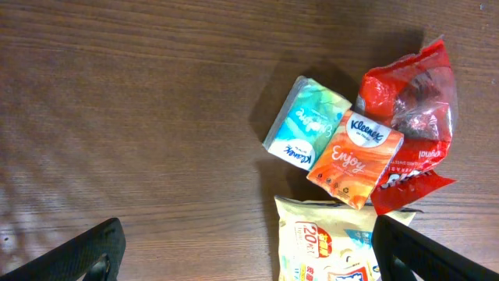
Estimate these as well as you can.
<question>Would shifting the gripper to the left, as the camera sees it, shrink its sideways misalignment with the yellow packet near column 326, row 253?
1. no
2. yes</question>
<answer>1</answer>
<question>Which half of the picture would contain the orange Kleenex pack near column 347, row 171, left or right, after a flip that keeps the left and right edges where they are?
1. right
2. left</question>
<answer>1</answer>
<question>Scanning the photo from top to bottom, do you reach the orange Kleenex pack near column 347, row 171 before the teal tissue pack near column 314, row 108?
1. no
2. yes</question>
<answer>1</answer>
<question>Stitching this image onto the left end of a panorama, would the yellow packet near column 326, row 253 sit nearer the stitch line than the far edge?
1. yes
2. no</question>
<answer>1</answer>
